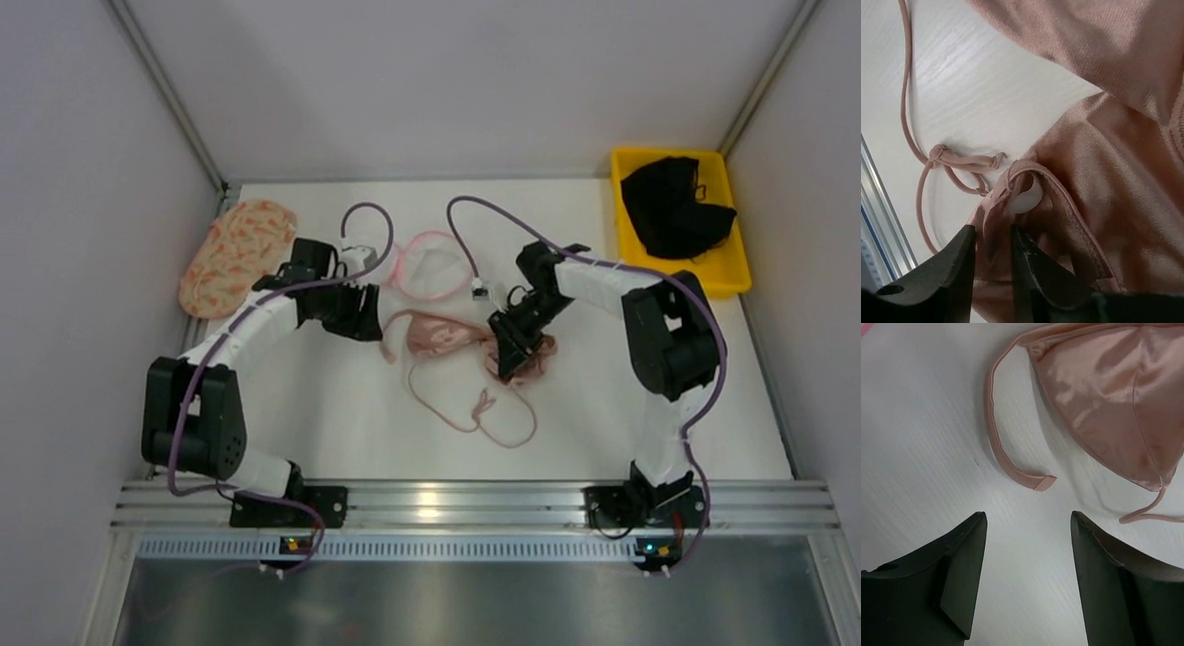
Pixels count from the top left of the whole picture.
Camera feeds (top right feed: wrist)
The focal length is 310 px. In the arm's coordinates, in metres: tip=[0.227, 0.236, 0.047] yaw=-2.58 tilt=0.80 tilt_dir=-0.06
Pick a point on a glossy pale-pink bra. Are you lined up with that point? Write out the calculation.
Glossy pale-pink bra: pixel (1140, 179)
Going straight down, the gripper lands at: (1034, 204)
Offset right in the image ≈ 0.056 m
Offset up in the image ≈ 0.037 m
Image right, in the arm's axes = (cos(yaw), sin(yaw)) = (cos(-2.58), sin(-2.58)) = (-0.846, -0.533)
Image up, in the arm's axes = (-sin(yaw), cos(yaw)) = (0.533, -0.846)
Move = offset right * image right + offset up * image up = 0.056 * (-0.846, -0.533) + 0.037 * (0.533, -0.846) = (-0.028, -0.061) m
Goal = tip + move = (0.227, 0.236) + (-0.028, -0.061) = (0.199, 0.175) m
Distance to move = sqrt((-0.028)^2 + (-0.061)^2) = 0.067 m
Lined up (within 0.02 m)? 0.067 >= 0.02, so no
